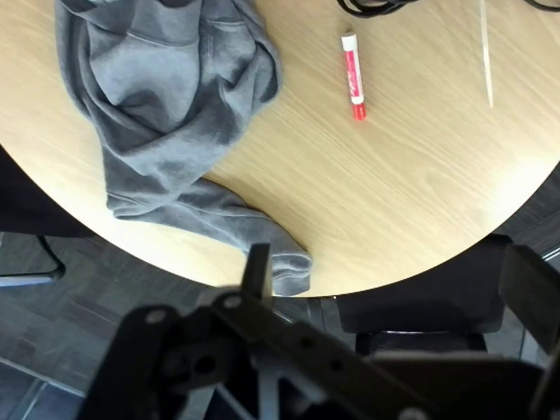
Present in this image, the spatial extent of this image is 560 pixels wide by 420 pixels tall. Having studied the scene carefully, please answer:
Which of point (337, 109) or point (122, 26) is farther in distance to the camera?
point (337, 109)

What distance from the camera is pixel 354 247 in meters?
0.765

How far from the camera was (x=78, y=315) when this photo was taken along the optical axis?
2313mm

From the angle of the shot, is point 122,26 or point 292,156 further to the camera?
point 292,156

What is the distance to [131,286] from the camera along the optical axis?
6.888 feet

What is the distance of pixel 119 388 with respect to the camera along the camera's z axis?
0.281 ft

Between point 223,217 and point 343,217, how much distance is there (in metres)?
0.205

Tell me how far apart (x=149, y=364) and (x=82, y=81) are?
598mm

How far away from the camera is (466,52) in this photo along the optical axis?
1.751 ft

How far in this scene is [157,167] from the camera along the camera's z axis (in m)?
0.638

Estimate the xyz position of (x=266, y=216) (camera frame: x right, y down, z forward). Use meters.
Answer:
(-0.023, 0.012, 0.736)

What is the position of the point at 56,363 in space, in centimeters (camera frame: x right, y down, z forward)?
(-134.4, 92.4, 266.4)

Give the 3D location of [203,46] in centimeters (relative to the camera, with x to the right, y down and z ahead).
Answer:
(-9.1, -19.6, 52.0)

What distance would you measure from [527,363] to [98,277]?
2224 millimetres

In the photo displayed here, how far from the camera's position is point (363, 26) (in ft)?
1.758

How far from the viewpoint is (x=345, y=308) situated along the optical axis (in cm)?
124.8

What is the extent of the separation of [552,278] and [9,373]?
3261 mm

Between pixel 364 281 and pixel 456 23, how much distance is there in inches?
18.72

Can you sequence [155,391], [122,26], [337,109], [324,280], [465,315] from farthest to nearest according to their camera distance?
[465,315] → [324,280] → [337,109] → [122,26] → [155,391]

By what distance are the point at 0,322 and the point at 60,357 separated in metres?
0.379

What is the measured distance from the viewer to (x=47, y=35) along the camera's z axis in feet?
2.017

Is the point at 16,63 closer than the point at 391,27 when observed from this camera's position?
No

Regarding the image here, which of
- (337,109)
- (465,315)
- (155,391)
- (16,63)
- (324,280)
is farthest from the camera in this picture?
(465,315)
